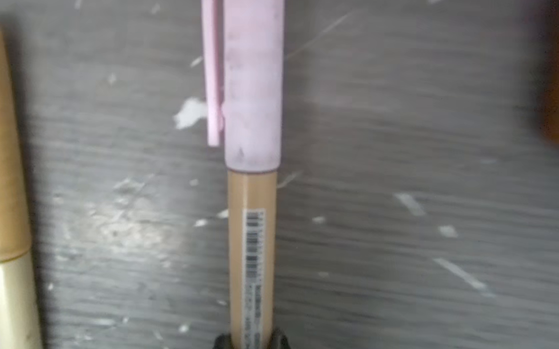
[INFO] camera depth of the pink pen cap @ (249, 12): 69 mm.
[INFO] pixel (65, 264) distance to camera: 100 mm.
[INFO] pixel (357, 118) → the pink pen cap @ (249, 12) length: 40 mm.
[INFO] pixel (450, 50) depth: 89 mm.
